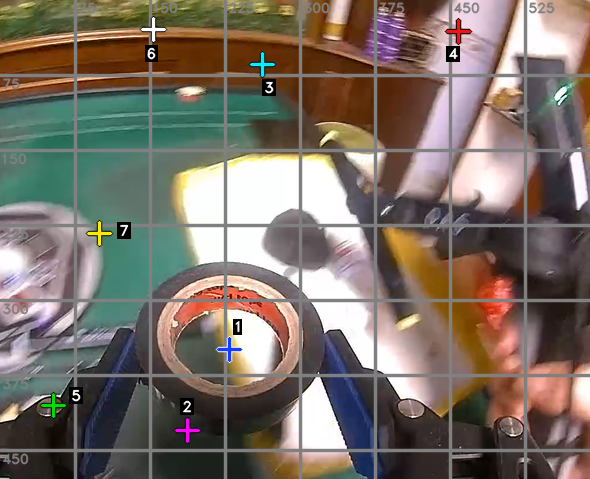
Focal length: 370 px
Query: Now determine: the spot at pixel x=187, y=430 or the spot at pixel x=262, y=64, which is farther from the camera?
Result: the spot at pixel x=262, y=64
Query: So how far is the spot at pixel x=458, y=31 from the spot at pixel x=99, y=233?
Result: 162.5 centimetres
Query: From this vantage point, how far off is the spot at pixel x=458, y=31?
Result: 129.3 centimetres
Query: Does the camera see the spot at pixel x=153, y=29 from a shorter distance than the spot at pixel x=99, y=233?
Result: no
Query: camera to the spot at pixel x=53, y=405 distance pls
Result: 6.6 centimetres
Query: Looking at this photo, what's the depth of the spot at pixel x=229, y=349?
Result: 21.7 centimetres
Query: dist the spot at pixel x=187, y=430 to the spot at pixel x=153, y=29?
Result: 123.5 centimetres
